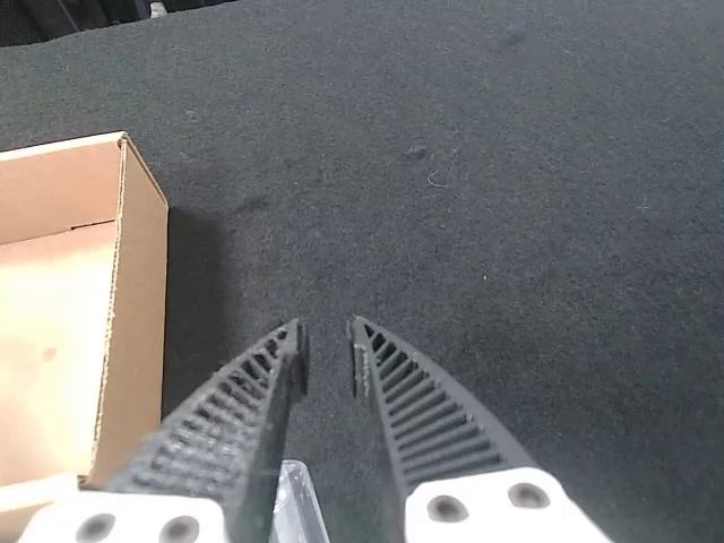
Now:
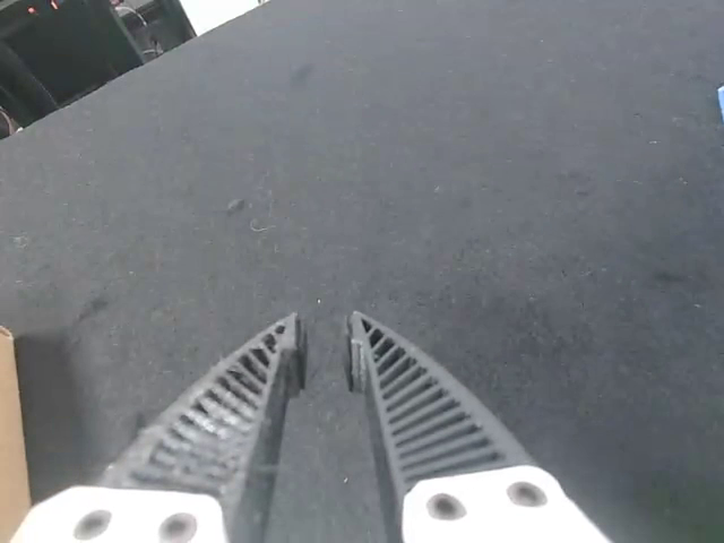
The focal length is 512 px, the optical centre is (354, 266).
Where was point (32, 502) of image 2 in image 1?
[158, 368]
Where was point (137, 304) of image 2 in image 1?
[296, 216]
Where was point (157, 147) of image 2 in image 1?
[346, 68]
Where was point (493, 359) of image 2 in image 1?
[664, 402]
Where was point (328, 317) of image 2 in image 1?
[491, 297]
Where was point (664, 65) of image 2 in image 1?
out of view
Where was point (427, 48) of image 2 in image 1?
[658, 55]
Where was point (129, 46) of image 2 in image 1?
out of view
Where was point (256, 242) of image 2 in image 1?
[429, 196]
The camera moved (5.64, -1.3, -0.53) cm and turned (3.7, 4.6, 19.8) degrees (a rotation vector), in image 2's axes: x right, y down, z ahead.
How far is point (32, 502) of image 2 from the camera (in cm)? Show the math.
In image 1: (158, 368)
Lens distortion: small
Corrected for the turn = (158, 368) rotated by (-3.7, -4.6, -19.8) degrees = (161, 477)
Shift in x = 161 - 32 = 129 px
Pixels from centre = 161 - 354 = -193 px
Depth = (focal length * move right - pixels from centre * move ahead) / shift = (512 * 5.64 - (-193) * (-0.53)) / 129 = (2887.68 - 102.29) / 129 = 2785.39 / 129 = 21.6 cm
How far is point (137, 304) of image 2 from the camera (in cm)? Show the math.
In image 1: (296, 216)
Lens distortion: small
Corrected for the turn = (296, 216) rotated by (-3.7, -4.6, -19.8) degrees = (247, 278)
Shift in x = 247 - 137 = 110 px
Pixels from centre = 247 - 354 = -107 px
Depth = (focal length * move right - pixels from centre * move ahead) / shift = (512 * 5.64 - (-107) * (-0.53)) / 110 = (2887.68 - 56.71) / 110 = 2830.97 / 110 = 25.7 cm
